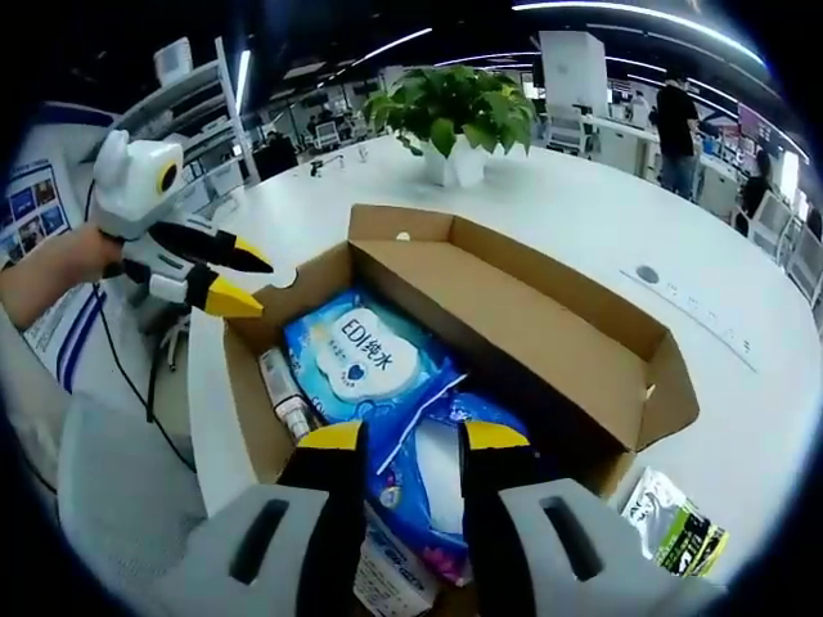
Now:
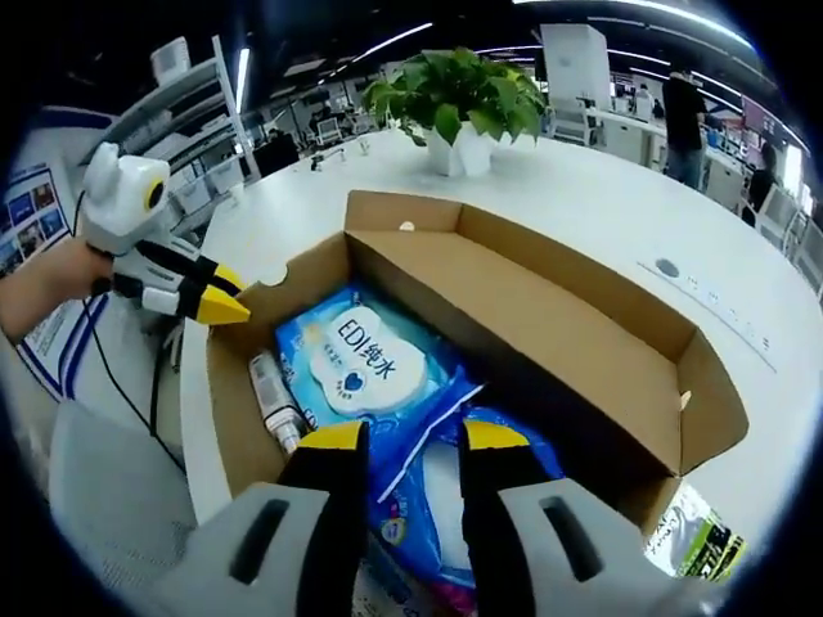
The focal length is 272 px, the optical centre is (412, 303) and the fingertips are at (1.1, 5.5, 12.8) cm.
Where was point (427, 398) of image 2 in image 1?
[419, 386]
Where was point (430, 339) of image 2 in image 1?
[422, 337]
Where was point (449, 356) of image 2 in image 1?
[439, 351]
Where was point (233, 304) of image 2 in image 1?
[245, 298]
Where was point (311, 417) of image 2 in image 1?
[318, 403]
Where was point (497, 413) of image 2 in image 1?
[479, 398]
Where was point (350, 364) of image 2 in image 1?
[353, 357]
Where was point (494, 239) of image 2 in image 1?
[482, 249]
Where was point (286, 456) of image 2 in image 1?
[292, 444]
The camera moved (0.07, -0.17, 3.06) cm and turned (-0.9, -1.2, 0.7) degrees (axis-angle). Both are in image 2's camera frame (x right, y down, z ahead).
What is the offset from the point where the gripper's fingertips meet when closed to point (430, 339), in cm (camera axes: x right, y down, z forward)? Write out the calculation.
Match in image 1: (422, 337)
Lens distortion: small
With the camera's turn undone = (422, 337) rotated by (0.9, 1.2, -0.7) degrees = (428, 333)
Shift in y = 333 - 339 = -6 px, too small to triangulate
Estimated depth: about 18.6 cm
Right of the camera = (x - centre x) * depth / focal length = (430 - 412) * 18.6 / 272 = 1.2 cm
Down from the camera = (y - centre y) * depth / focal length = (339 - 303) * 18.6 / 272 = 2.5 cm
Offset = (right, down, depth) - fingertips = (1.2, 2.5, 18.6) - (1.1, 5.5, 12.8) = (0.1, -3.0, 5.8) cm
Between the fingers? no
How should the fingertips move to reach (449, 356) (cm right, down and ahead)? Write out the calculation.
Match in image 1: (439, 351)
Lens distortion: small
With the camera's turn undone = (439, 351) rotated by (0.9, 1.2, -0.7) degrees = (445, 346)
Shift in y = 346 - 356 = -10 px
Pixels from centre = 346 - 303 = 43 px
Depth = (focal length * move down - pixels from centre * move ahead) / shift = (272 * (-0.17) - 43 * 3.06) / (-10) = (-46.24 - 131.58) / (-10) = -177.82 / (-10) = 17.8 cm
Right of the camera: about 2.5 cm
Down from the camera: about 3.6 cm
Offset = (right, down, depth) - fingertips = (2.5, 3.6, 17.8) - (1.1, 5.5, 12.8) = (1.4, -1.9, 5.0) cm
Between the fingers? no
